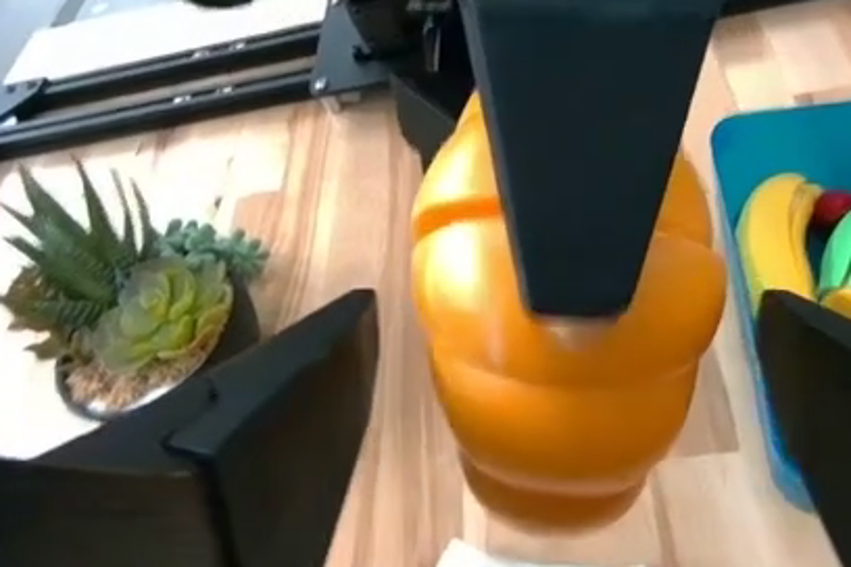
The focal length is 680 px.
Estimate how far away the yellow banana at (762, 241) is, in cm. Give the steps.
True span: about 3.2 cm
Opposite edges: (736, 240), (803, 244)
Span in the image = sqrt((803 - 736)^2 + (244 - 240)^2) = 67 px
Distance = focal length * true span / span in the image = 680 * 3.2 / 67 = 32.5 cm
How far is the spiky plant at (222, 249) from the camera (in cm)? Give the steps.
True span: about 6.3 cm
Opposite edges: (163, 233), (266, 262)
Span in the image = sqrt((266 - 163)^2 + (262 - 233)^2) = 107 px
Distance = focal length * true span / span in the image = 680 * 6.3 / 107 = 40.0 cm
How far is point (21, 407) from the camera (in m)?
0.404
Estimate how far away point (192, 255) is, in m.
0.363
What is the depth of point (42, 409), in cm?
40.1
